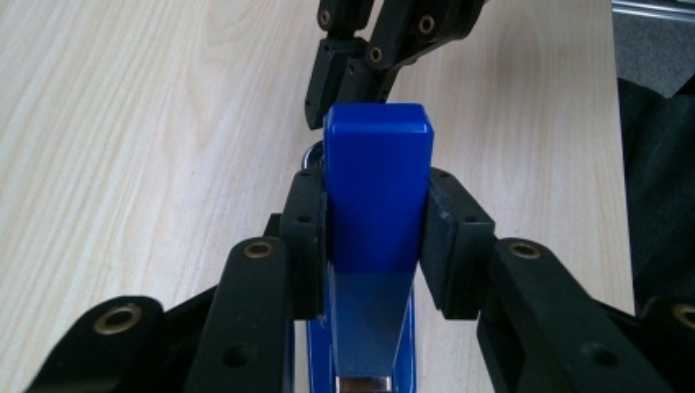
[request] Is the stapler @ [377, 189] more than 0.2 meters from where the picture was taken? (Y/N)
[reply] N.
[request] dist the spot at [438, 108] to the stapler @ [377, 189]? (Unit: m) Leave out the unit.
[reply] 0.150
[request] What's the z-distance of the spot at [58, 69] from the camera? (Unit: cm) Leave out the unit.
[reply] 22.8
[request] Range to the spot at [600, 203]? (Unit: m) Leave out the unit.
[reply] 0.193
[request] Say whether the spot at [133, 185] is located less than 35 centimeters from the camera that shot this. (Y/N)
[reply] Y.
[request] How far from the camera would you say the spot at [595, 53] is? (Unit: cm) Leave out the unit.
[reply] 22.4
